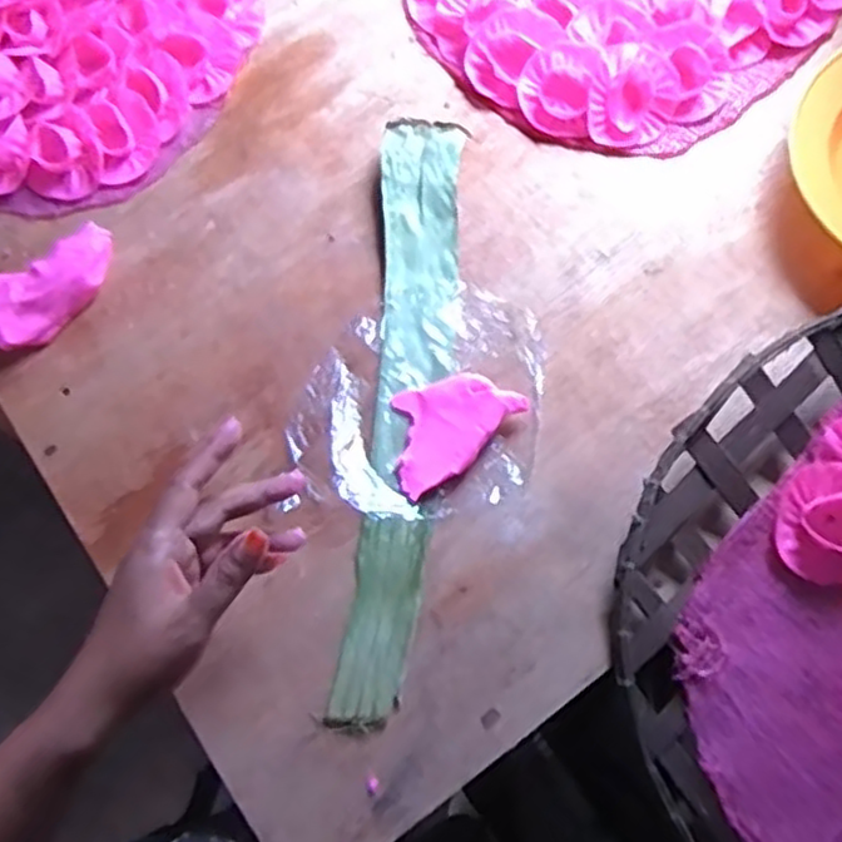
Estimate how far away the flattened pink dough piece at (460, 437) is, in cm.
54.3
